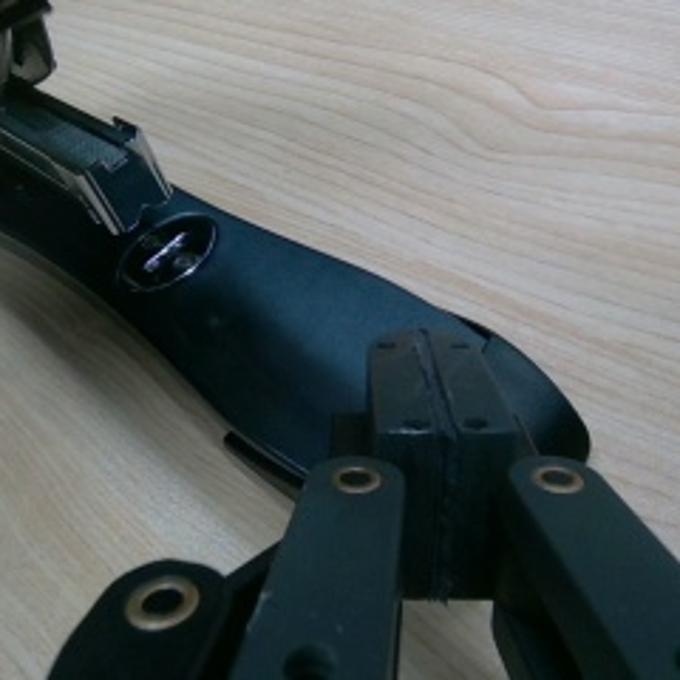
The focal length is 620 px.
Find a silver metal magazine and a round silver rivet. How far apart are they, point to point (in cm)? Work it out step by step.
Silver metal magazine: pixel (69, 151), depth ≈ 14.1 cm
Round silver rivet: pixel (165, 250), depth ≈ 15.5 cm
Gap across the image ≈ 2.8 cm
Depth gap = 15.5 − 14.1 = 1.4 cm
Total distance = √(gap across the image² + depth gap²) = √(2.8² + 1.4²) = 3.1 cm
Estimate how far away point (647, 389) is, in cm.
12.7
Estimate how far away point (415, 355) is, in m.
0.095
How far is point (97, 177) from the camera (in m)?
0.134
